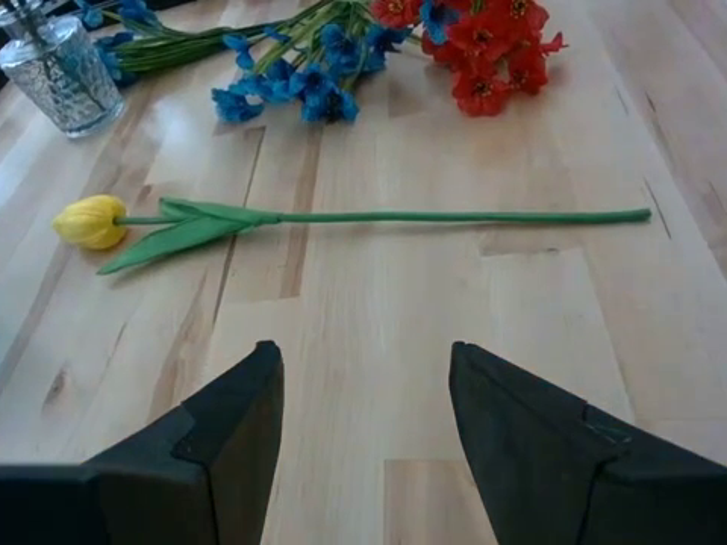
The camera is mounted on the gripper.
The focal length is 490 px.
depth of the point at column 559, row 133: 27cm
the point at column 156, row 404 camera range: 22cm
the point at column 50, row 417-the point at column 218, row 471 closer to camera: the point at column 218, row 471
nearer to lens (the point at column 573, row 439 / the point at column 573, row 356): the point at column 573, row 439
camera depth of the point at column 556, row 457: 7cm
